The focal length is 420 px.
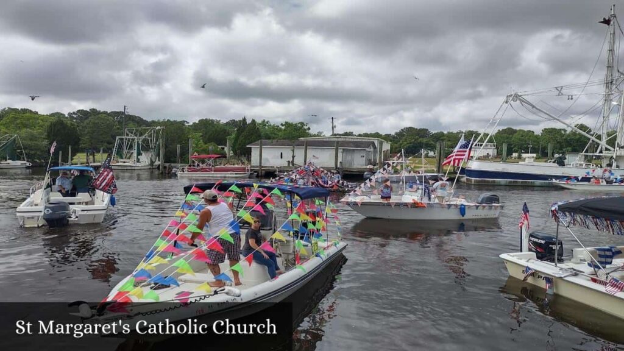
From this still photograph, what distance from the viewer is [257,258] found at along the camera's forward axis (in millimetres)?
8625

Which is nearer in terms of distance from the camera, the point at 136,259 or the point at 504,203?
the point at 136,259

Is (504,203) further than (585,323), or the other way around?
(504,203)

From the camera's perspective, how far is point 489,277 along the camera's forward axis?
12.1 m

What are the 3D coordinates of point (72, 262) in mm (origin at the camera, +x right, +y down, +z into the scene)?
(-7071, 2567, 12305)

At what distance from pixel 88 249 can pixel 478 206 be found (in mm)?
17493

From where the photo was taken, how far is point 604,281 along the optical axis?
9.37 meters

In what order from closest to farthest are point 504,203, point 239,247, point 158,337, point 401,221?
point 158,337, point 239,247, point 401,221, point 504,203

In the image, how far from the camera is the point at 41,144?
6631cm

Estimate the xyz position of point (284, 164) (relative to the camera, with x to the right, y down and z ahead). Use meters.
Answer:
(-3.57, -1.48, 54.78)

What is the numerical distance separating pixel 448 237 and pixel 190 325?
13003 mm

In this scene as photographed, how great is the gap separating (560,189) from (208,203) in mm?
44847

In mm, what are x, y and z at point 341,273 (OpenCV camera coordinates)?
(872, 2884, 12273)

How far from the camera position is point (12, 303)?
9078mm

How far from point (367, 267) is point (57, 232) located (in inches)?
471

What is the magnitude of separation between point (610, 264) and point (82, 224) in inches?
738

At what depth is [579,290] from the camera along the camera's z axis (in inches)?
383

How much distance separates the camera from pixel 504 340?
8.17m

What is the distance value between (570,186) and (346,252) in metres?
38.6

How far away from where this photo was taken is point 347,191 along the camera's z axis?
34969mm

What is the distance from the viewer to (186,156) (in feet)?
251

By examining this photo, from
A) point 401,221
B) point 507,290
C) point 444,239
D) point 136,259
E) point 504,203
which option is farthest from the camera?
point 504,203

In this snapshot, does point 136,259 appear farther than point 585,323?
Yes
